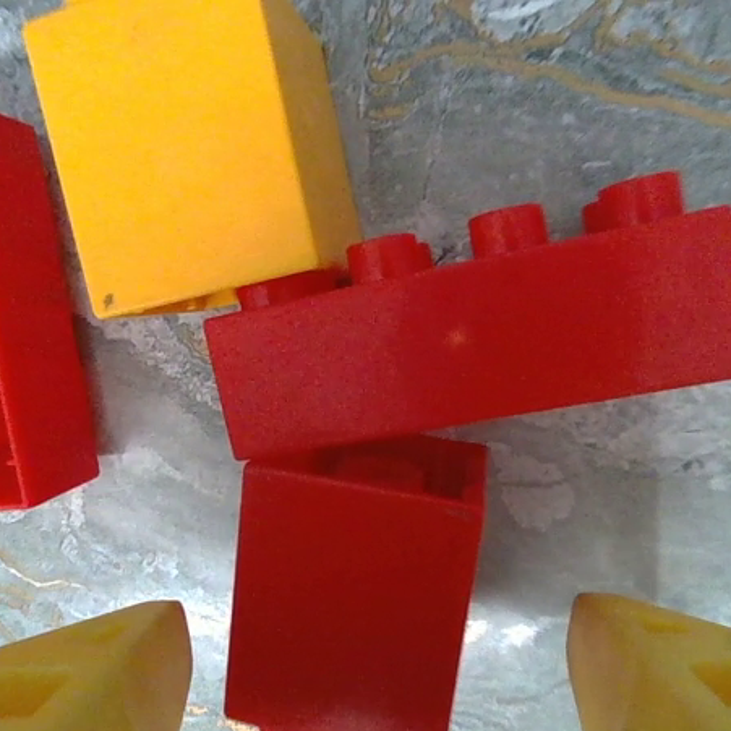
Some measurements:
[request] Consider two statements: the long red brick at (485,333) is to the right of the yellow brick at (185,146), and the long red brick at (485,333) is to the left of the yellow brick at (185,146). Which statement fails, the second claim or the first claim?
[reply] The second claim.
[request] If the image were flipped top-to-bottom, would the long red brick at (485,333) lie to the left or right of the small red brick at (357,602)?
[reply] Right.
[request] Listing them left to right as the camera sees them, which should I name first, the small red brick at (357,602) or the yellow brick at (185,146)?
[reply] The yellow brick.
